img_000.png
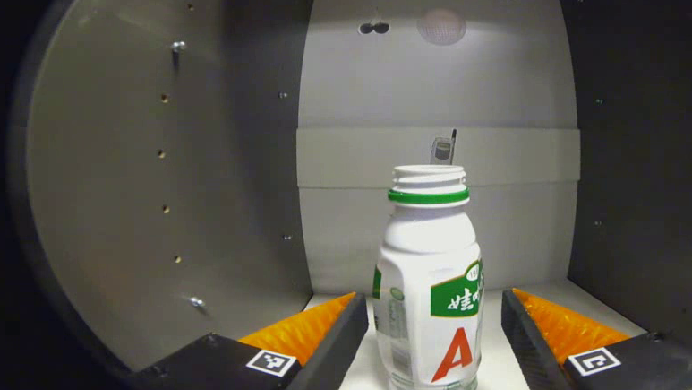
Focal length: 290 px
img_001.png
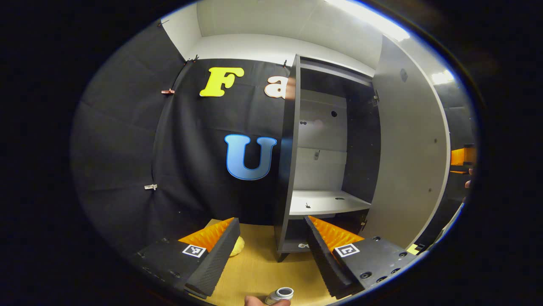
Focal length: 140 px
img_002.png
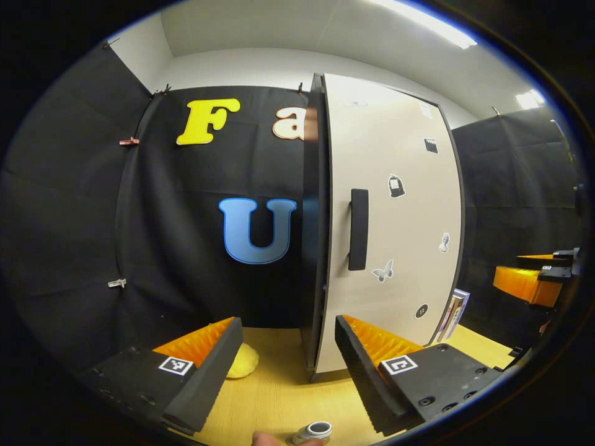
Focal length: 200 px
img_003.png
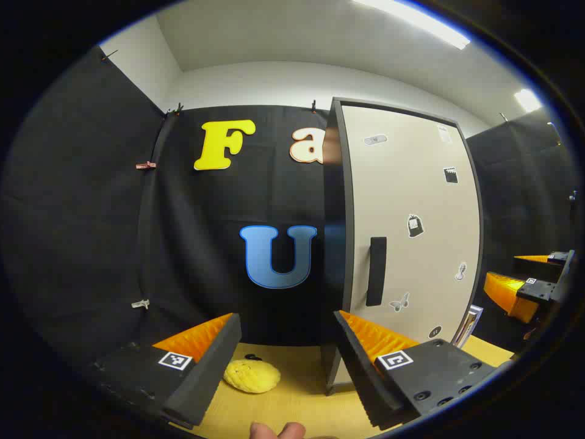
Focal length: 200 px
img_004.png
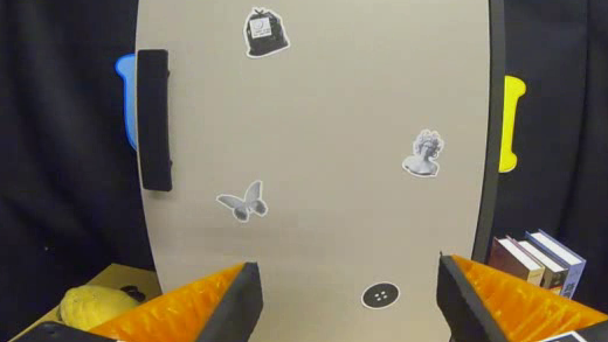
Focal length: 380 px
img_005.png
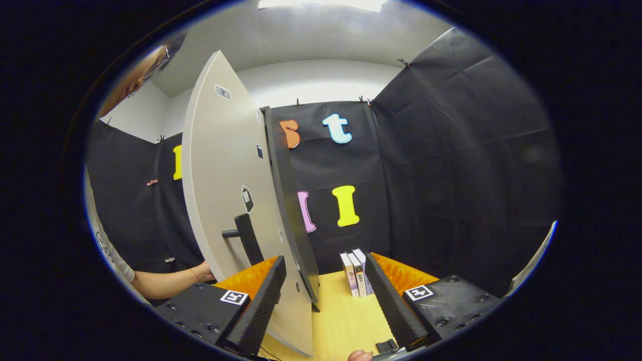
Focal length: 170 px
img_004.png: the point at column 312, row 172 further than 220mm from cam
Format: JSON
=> {"answer": true}
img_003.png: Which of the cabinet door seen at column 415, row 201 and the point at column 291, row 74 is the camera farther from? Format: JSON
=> {"answer": "point at column 291, row 74"}
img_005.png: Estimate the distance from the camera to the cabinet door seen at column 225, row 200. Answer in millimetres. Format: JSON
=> {"answer_mm": 181}
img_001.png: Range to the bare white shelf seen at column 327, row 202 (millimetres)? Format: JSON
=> {"answer_mm": 452}
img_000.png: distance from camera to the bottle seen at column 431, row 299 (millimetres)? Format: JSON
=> {"answer_mm": 115}
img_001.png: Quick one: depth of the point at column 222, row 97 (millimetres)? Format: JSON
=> {"answer_mm": 747}
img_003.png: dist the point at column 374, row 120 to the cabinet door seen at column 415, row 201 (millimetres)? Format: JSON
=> {"answer_mm": 223}
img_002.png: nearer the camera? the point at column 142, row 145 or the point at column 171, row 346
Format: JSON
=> {"answer": "point at column 171, row 346"}
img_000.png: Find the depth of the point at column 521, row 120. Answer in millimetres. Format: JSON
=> {"answer_mm": 259}
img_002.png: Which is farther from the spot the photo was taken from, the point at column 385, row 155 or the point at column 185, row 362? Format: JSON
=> {"answer": "point at column 385, row 155"}
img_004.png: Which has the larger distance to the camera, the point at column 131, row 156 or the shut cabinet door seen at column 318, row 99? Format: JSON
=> {"answer": "point at column 131, row 156"}
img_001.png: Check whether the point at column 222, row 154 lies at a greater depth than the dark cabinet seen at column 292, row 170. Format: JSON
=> {"answer": true}
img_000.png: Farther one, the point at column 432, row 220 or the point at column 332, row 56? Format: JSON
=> {"answer": "point at column 332, row 56"}
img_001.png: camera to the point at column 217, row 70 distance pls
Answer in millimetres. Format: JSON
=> {"answer_mm": 736}
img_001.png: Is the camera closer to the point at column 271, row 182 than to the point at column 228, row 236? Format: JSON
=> {"answer": false}
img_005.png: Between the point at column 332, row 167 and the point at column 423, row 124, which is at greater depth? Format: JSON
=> {"answer": "point at column 332, row 167"}
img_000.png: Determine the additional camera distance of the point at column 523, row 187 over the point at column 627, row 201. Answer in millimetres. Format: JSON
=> {"answer_mm": 100}
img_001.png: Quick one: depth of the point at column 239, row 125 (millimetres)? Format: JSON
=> {"answer_mm": 764}
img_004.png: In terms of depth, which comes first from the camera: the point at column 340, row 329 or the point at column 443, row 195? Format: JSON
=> {"answer": "point at column 443, row 195"}
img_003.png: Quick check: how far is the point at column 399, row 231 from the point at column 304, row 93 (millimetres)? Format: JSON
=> {"answer_mm": 1012}
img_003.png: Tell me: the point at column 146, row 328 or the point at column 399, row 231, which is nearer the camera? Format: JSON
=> {"answer": "point at column 399, row 231"}
